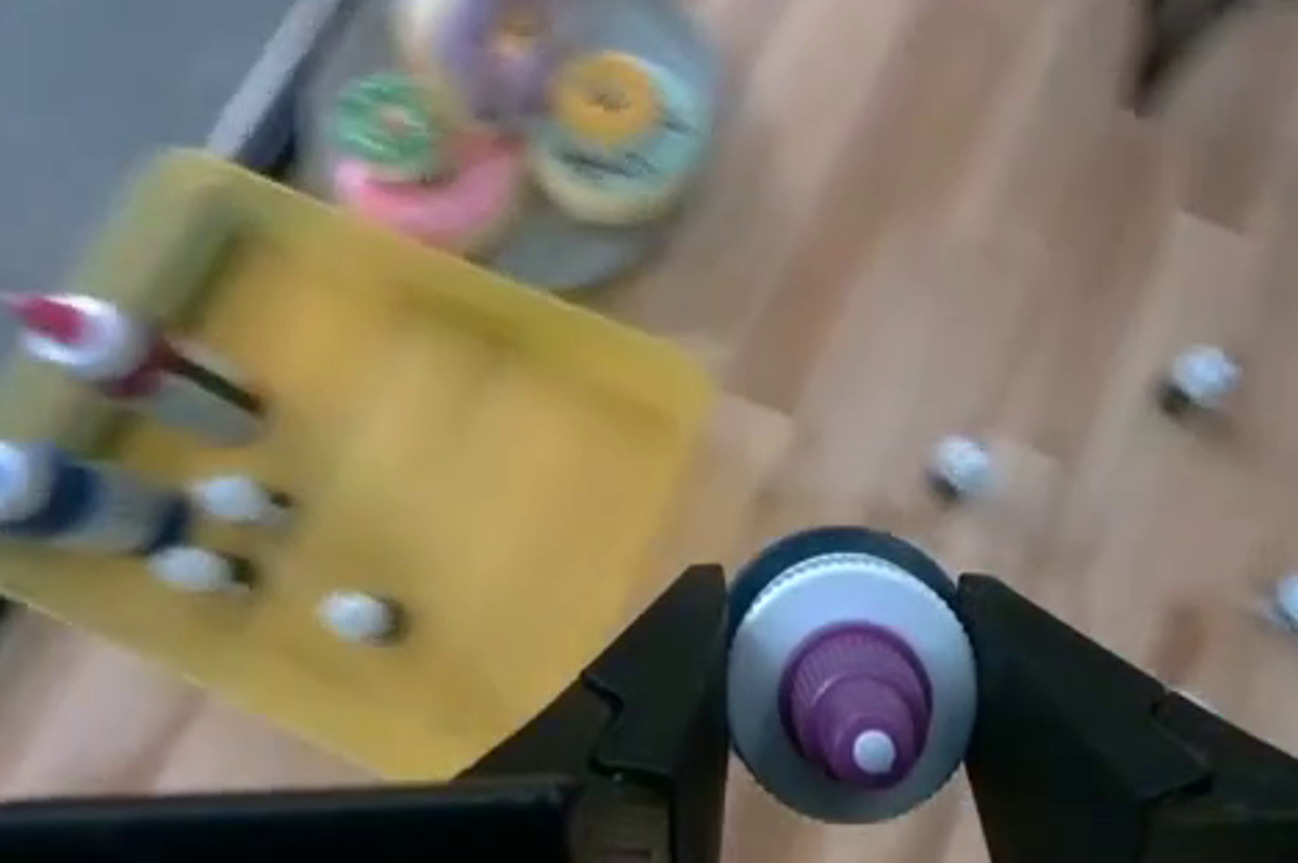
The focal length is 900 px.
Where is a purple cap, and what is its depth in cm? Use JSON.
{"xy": [856, 695], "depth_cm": 8.3}
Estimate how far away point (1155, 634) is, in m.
0.39
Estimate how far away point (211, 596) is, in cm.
38.3
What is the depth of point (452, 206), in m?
0.40
